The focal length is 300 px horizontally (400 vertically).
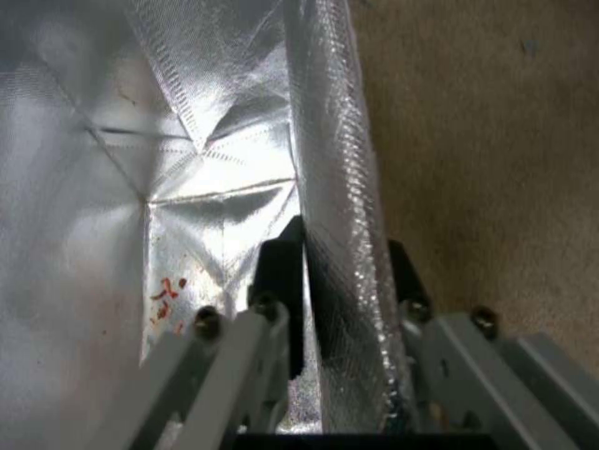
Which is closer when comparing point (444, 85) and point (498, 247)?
point (498, 247)

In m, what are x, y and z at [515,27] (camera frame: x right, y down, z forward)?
(0.362, -0.254, 0.503)

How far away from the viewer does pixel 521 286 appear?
35.0 cm

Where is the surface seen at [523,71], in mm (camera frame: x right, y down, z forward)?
(351, -186, 470)

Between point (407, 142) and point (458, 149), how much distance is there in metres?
0.071

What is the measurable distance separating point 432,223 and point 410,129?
0.366ft

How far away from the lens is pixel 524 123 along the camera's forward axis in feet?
1.428

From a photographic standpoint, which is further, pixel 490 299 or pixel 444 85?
pixel 444 85

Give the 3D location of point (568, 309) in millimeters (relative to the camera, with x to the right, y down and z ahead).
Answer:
(306, 69, 343)

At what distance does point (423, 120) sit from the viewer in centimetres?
43.0

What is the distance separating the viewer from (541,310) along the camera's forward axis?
341 millimetres

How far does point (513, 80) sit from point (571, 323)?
283 millimetres

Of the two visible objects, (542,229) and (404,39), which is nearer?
(542,229)

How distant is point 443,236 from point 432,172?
0.234ft

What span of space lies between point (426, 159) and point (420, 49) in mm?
165

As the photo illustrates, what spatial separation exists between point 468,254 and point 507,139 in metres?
0.162

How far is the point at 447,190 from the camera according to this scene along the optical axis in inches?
15.40

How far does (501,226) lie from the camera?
37.6 centimetres

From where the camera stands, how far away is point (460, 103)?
1.456 feet

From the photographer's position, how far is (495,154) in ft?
1.359

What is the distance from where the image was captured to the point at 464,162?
0.407m
